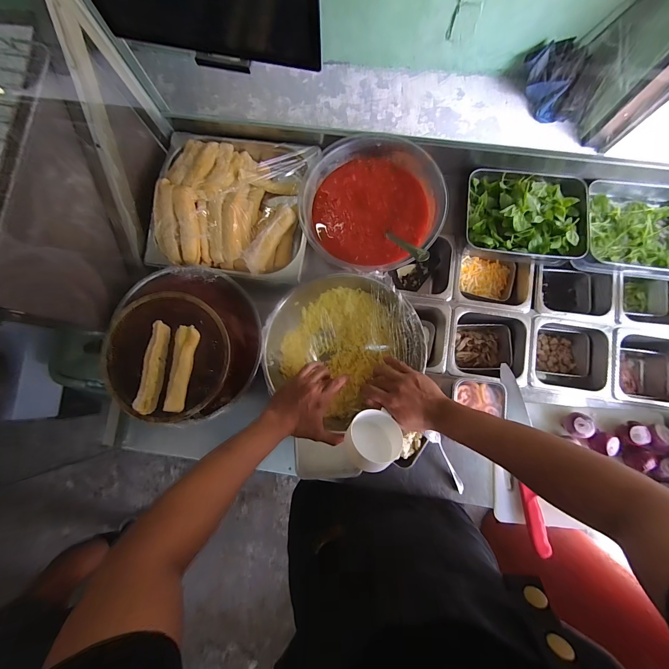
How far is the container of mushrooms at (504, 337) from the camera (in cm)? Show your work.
Edges: (450, 338), (528, 349)
True size ≈ 18.7 cm
Size in the image = sqrt((528 - 450)^2 + (349 - 338)^2) = 79 px
Focal length ≈ 300 px
Distance from the camera = focal length * true size / size in the image = 300 * 18.7 / 79 = 71.0 cm
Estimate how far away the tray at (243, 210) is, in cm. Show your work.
Edges: (150, 221), (305, 244)
True size ≈ 35.4 cm
Size in the image = sqrt((305 - 150)^2 + (244 - 221)^2) = 157 px
Distance from the camera = focal length * true size / size in the image = 300 * 35.4 / 157 = 67.6 cm
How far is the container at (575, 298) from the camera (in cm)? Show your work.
Edges: (535, 289), (614, 300)
True size ≈ 19.4 cm
Size in the image = sqrt((614 - 535)^2 + (300 - 289)^2) = 80 px
Distance from the camera = focal length * true size / size in the image = 300 * 19.4 / 80 = 72.8 cm
